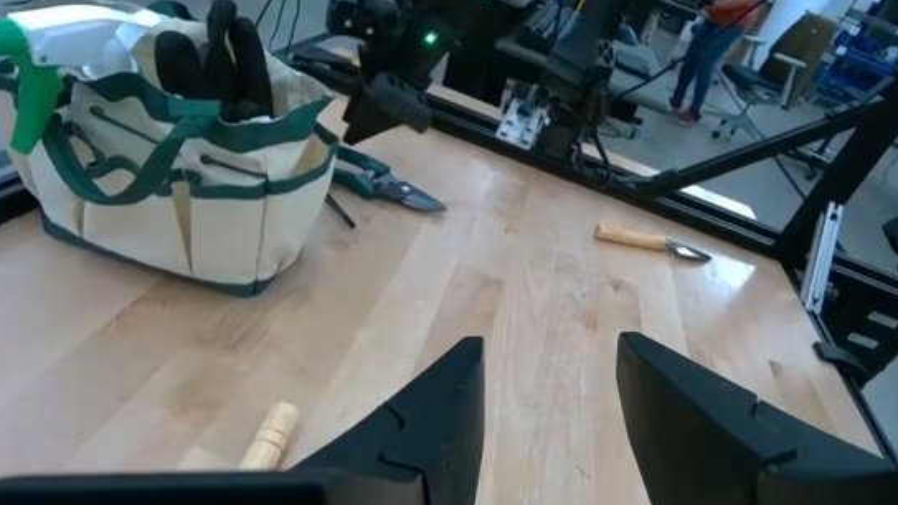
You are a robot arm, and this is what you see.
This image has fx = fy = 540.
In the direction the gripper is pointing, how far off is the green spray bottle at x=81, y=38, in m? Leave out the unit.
0.203

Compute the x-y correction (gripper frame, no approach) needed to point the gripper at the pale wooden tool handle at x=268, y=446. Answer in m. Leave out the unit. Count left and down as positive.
(0.134, 0.136)

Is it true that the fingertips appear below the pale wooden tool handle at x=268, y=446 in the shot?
no

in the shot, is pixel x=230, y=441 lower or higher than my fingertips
lower

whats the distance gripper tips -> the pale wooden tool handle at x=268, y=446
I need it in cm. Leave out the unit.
23.5

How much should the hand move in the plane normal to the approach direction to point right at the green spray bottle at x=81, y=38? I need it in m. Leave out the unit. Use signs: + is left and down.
(0.229, -0.070)

